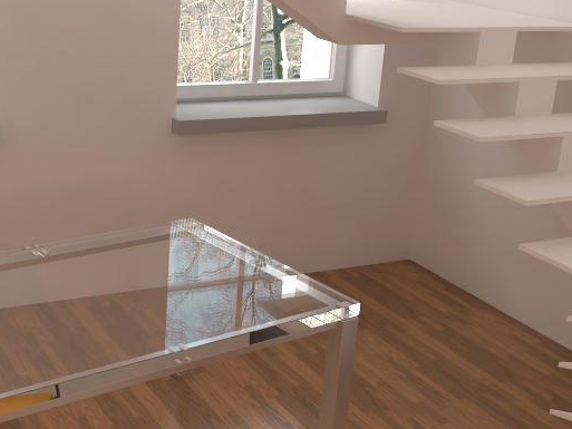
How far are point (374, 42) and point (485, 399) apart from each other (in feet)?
5.86

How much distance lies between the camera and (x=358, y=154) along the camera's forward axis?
232 inches

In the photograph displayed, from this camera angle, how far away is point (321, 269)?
19.8 ft

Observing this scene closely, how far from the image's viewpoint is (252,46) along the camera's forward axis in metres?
5.73

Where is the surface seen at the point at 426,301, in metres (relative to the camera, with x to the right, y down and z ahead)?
(0.80, 0.50, 5.70)

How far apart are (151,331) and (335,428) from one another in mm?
916

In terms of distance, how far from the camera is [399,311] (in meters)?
5.53

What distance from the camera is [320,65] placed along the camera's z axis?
6351 millimetres

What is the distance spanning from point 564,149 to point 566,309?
126cm

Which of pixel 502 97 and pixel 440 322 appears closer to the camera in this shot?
pixel 502 97

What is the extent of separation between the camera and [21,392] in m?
2.81

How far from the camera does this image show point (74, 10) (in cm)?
476

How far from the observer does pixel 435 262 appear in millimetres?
6132

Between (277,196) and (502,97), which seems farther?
(277,196)

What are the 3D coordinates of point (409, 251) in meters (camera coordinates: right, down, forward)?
(0.78, 0.23, 6.33)

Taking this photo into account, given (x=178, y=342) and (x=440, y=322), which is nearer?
(x=178, y=342)

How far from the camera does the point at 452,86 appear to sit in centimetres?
585

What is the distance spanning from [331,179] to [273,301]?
2.33m

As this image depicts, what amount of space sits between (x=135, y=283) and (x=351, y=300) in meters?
0.80

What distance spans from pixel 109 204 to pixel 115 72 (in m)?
0.70

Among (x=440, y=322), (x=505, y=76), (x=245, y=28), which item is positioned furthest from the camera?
(x=245, y=28)

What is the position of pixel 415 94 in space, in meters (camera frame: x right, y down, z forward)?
(0.77, -0.72, 5.97)

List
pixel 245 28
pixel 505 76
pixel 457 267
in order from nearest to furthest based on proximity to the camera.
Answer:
pixel 505 76 < pixel 457 267 < pixel 245 28
